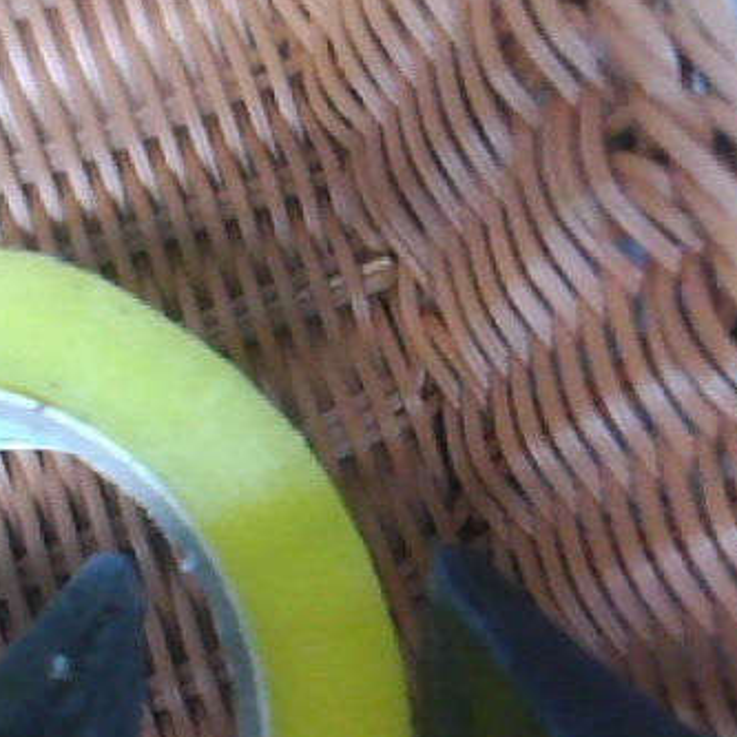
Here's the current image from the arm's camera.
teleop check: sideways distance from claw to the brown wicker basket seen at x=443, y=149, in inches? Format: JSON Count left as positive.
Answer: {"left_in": -1.0}
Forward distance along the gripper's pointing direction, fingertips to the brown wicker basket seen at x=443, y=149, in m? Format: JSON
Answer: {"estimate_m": 0.061}
